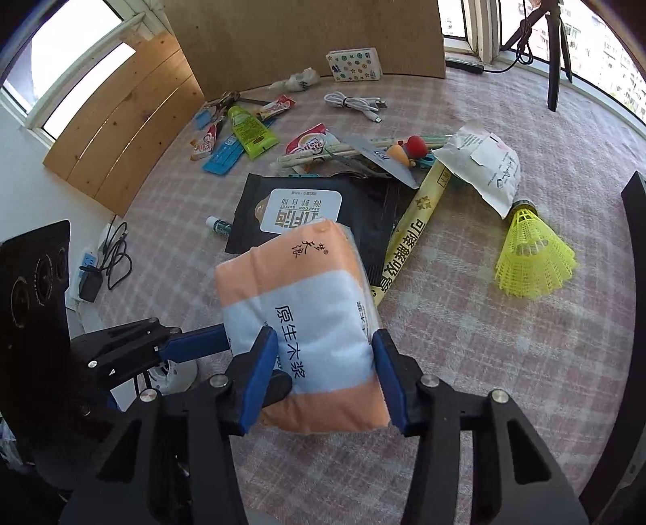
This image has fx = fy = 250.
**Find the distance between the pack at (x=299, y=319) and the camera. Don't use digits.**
eleven centimetres

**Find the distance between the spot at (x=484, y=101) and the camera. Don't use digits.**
twenty-one centimetres

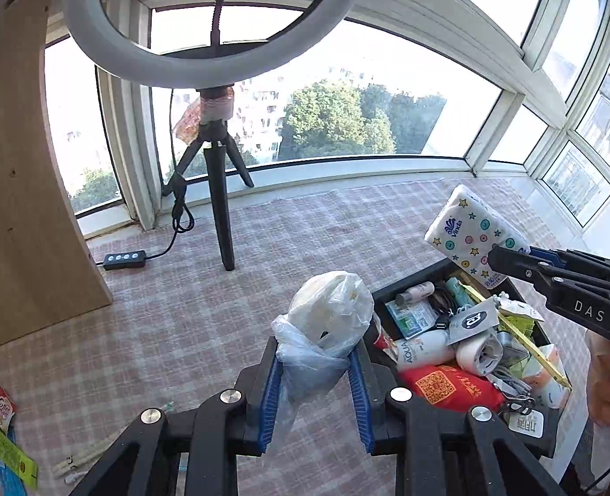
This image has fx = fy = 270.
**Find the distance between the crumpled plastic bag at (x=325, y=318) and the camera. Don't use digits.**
ten centimetres

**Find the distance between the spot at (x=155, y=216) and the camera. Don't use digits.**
thirty-seven centimetres

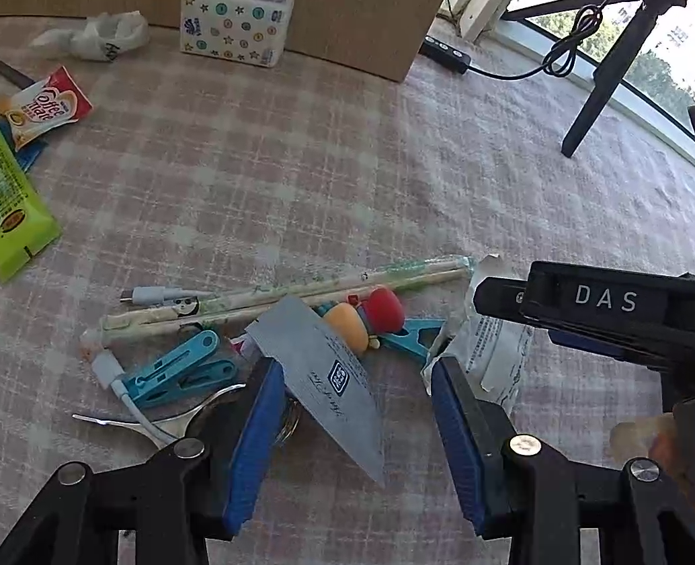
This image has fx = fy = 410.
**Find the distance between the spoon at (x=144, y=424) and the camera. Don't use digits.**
fifteen centimetres

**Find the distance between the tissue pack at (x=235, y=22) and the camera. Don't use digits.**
twenty-two centimetres

